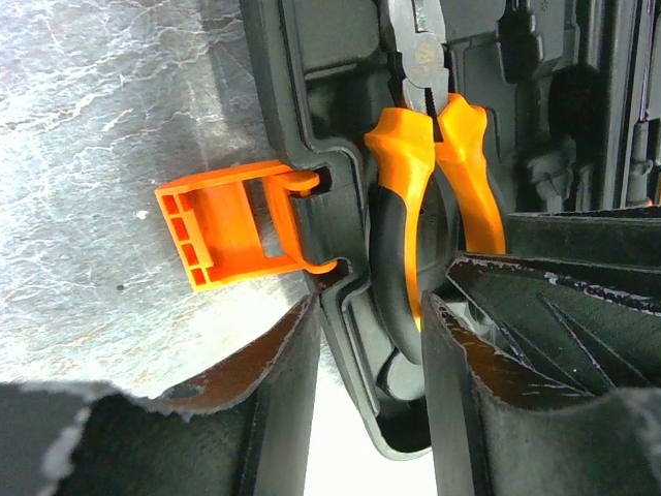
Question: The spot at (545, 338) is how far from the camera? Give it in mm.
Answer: 141 mm.

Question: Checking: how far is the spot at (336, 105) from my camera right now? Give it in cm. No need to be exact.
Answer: 13 cm.

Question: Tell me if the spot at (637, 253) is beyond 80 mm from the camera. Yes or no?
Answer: Yes.

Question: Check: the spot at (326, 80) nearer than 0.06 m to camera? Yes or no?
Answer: No.

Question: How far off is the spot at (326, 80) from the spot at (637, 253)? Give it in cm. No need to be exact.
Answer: 11 cm.

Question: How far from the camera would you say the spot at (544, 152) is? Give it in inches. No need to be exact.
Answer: 8 in.

